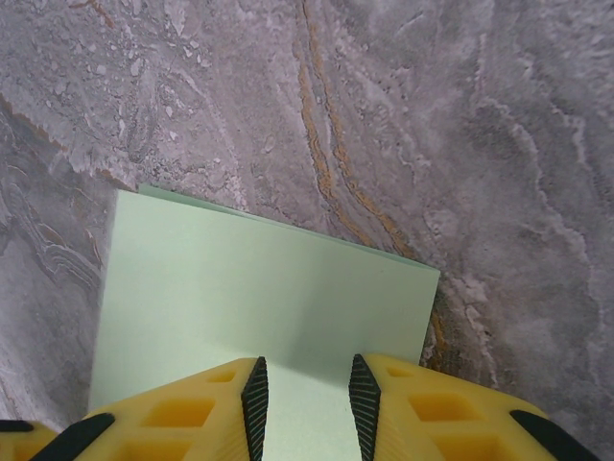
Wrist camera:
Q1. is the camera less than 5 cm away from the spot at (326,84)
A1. No.

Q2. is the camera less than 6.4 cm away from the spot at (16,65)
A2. No.

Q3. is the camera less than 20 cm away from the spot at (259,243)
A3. Yes.

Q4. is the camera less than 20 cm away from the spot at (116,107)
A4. Yes.

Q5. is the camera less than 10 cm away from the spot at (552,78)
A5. Yes.

